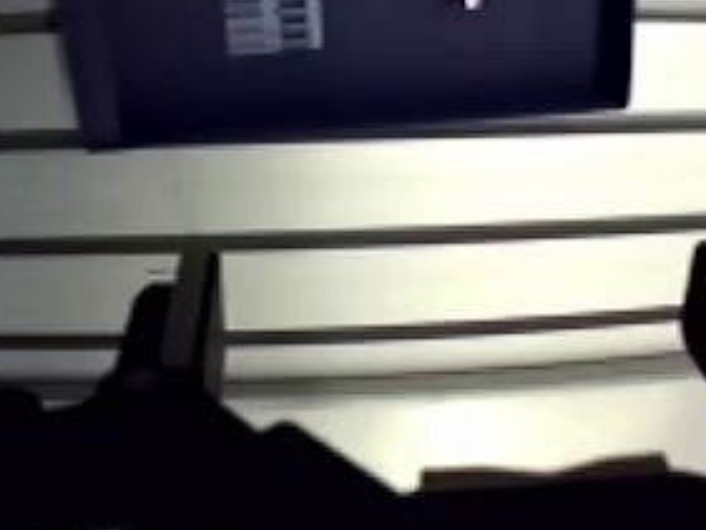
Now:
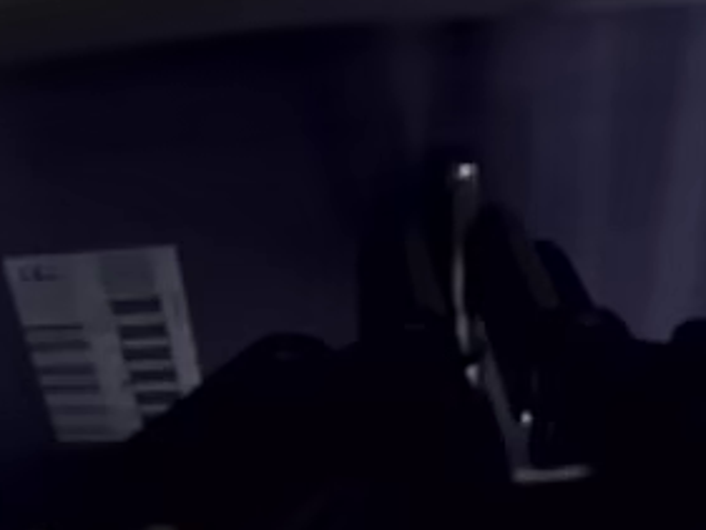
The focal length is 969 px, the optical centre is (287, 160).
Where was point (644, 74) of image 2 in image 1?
out of view
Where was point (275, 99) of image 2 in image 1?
out of view
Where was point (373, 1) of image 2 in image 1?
out of view
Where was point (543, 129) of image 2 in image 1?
out of view
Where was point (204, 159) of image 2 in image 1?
out of view
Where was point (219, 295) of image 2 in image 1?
out of view
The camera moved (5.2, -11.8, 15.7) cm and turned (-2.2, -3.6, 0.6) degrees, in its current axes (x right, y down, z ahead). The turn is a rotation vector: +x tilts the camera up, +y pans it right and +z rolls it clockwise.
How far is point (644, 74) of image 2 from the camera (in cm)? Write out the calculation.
Same point in image 1: out of view, so can't triangulate
Estimated depth ≈ 16.9 cm
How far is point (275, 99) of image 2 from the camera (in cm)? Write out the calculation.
Same point in image 1: out of view, so can't triangulate
Estimated depth ≈ 17.2 cm
